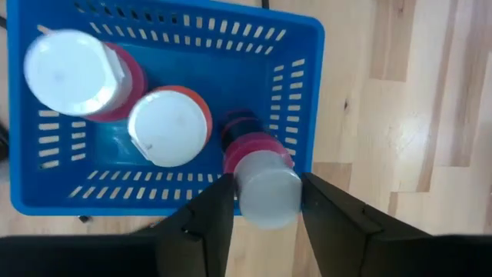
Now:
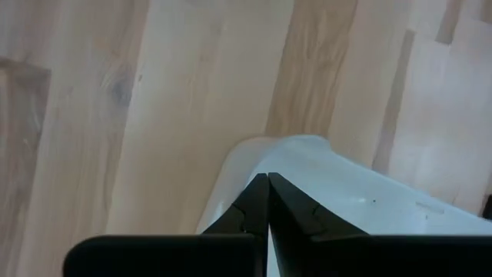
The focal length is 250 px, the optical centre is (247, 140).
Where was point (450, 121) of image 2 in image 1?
hidden
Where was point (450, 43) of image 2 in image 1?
[428, 190]
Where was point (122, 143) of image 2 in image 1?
out of view
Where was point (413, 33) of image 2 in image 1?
[397, 192]
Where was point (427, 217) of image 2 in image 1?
out of view
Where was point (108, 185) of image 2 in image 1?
out of view
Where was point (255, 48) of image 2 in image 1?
[275, 244]
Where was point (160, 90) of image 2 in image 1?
out of view
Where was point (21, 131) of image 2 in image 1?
out of view
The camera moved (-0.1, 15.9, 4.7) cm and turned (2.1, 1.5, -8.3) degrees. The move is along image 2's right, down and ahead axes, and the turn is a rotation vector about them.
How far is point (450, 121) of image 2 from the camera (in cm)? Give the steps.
Match in image 1: hidden, so can't triangulate
Depth by eye ≈ 20.4 cm
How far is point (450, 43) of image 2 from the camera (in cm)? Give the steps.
Match in image 1: (428, 190)
Lens distortion: small
With the camera's turn undone = (428, 190) rotated by (-2.1, -1.5, 8.3) degrees = (410, 224)
Shift in y = 224 - 43 = 181 px
Pixels from centre = 224 - 140 = 84 px
Depth = (focal length · move down - pixels from centre · move ahead) / shift = (250 · 15.9 - 84 · 4.7) / 181 = (3975 - 394.8) / 181 = 3580.2 / 181 = 19.8 cm
